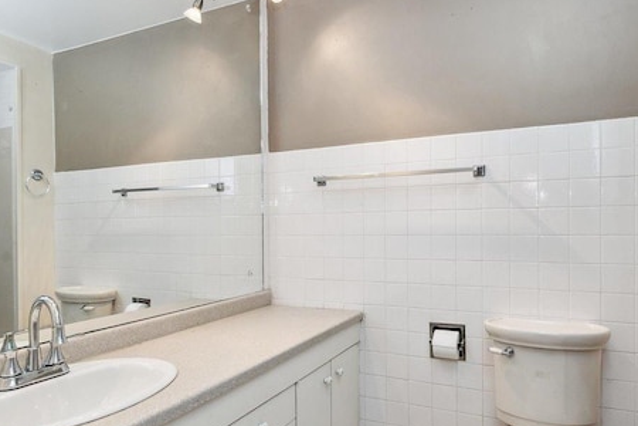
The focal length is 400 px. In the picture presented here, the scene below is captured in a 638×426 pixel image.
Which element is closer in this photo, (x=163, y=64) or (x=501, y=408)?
(x=501, y=408)

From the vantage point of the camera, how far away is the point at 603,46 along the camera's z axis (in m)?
1.47

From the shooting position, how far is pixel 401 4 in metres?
1.89

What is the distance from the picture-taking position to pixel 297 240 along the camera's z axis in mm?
2123

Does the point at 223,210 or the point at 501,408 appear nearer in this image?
the point at 501,408

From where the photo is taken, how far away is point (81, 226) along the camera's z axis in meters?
1.62

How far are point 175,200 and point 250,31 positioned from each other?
1000 millimetres

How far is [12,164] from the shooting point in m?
1.46

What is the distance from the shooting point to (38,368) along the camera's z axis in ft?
3.85

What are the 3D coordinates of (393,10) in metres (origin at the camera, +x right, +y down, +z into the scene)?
(0.36, -0.96, 1.91)

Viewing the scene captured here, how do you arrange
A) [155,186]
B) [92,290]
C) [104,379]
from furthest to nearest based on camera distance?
[155,186] → [92,290] → [104,379]

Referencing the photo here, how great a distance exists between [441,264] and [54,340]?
1.38 meters

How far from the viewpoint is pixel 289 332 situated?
1.59 m

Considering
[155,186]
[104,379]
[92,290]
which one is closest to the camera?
[104,379]

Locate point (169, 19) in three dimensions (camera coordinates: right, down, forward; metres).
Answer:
(-0.67, -0.88, 1.97)

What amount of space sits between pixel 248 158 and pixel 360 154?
2.02 feet

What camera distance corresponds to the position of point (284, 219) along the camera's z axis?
217 centimetres

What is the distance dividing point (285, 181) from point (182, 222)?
0.54 meters

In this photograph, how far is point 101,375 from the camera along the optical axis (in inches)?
50.3

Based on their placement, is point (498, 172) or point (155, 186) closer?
point (498, 172)

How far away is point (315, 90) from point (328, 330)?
120cm

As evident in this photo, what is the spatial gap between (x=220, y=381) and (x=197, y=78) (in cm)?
150

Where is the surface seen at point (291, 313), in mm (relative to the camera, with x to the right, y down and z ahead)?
(-123, 482, 1954)
